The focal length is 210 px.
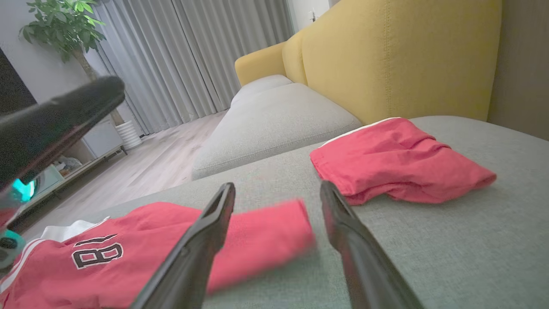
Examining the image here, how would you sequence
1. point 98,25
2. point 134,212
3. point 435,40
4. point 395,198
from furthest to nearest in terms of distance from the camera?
point 98,25 → point 435,40 → point 134,212 → point 395,198

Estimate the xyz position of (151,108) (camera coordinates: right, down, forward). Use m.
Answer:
(-2.098, -1.077, 3.570)

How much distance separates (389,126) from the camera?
304mm

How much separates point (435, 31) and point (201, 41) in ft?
11.557

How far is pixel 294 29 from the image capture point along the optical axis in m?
3.042

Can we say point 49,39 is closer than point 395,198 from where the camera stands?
No

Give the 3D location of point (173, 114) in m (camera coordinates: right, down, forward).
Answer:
(-1.754, -0.980, 3.632)

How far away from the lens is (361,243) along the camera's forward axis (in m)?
0.070

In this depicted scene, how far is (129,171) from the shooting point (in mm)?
2091

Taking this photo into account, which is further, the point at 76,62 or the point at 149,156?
the point at 76,62

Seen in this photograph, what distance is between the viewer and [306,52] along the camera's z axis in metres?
1.297

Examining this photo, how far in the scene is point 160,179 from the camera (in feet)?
5.346

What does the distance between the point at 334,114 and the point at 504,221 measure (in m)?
0.530

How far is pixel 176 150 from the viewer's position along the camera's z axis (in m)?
2.226

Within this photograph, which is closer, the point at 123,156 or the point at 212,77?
the point at 123,156

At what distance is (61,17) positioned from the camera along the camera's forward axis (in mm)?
2152

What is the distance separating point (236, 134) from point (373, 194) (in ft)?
1.854

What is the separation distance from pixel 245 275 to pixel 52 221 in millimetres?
2146

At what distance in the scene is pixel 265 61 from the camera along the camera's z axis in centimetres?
255.6

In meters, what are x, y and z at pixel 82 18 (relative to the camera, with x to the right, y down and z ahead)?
(-2.313, -1.851, 2.397)

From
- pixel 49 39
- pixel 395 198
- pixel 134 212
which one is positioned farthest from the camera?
pixel 49 39

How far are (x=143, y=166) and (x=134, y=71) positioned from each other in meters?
2.196

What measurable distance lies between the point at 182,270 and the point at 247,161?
558 mm
